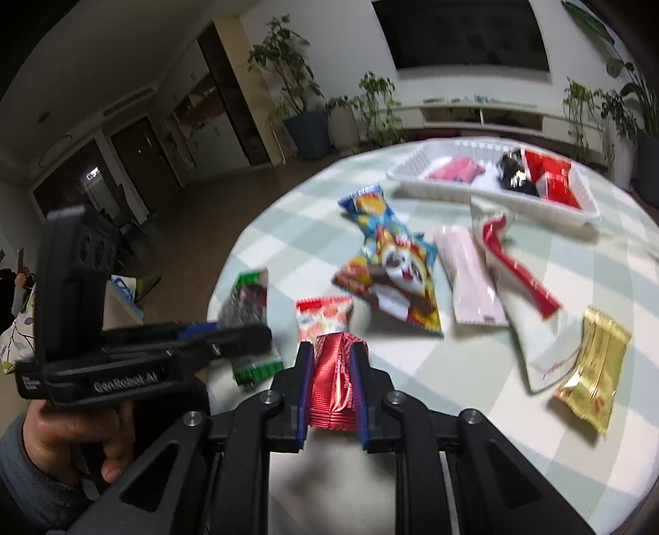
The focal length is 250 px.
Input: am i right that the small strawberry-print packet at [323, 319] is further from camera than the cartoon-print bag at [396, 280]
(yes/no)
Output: yes
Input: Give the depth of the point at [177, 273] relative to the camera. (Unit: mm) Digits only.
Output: 1615
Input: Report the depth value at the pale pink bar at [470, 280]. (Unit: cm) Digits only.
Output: 16.0
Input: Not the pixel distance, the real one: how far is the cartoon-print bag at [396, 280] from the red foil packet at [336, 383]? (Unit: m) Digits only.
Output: 0.069
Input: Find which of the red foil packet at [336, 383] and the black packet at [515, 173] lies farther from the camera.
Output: black packet
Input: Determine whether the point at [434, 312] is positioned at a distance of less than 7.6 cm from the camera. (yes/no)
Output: no
